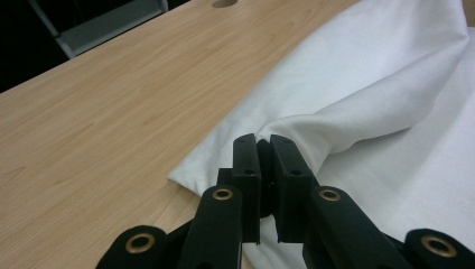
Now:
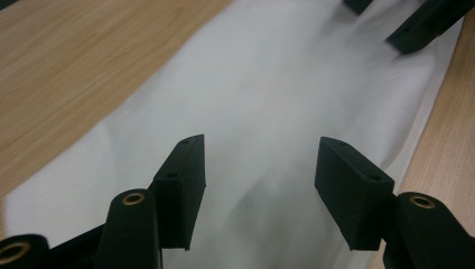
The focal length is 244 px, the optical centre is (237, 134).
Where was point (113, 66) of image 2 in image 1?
[226, 71]
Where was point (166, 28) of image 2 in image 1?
[264, 47]
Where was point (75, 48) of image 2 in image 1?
[192, 58]
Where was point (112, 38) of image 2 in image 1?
[221, 52]
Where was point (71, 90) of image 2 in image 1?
[195, 85]
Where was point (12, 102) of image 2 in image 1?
[151, 91]
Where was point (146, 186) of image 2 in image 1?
hidden
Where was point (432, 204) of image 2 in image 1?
on the gripper
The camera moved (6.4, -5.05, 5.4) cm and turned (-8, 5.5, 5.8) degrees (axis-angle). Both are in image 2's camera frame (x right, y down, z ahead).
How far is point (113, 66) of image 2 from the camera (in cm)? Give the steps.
Same point in image 1: (226, 71)
Lens distortion: small
Without the rotation = (226, 71) rotated by (8, -5.5, -5.8) degrees = (193, 35)
Disparity in x = 193 − 113 = 80 px
Pixels from centre = 193 − 237 = -44 px
Depth = (focal length × move right − pixels from centre × move ahead) / disparity = (244 × 6.4 − (-44) × 5.4) / 80 = (1561.6 − (-237.6)) / 80 = 1799.2 / 80 = 22.5 cm
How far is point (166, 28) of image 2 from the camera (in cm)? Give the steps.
Same point in image 1: (264, 47)
Lens distortion: small
Without the rotation = (264, 47) rotated by (8, -5.5, -5.8) degrees = (230, 6)
Disparity in x = 230 − 166 = 64 px
Pixels from centre = 230 − 237 = -7 px
Depth = (focal length × move right − pixels from centre × move ahead) / disparity = (244 × 6.4 − (-7) × 5.4) / 64 = (1561.6 − (-37.8)) / 64 = 1599.4 / 64 = 25.0 cm
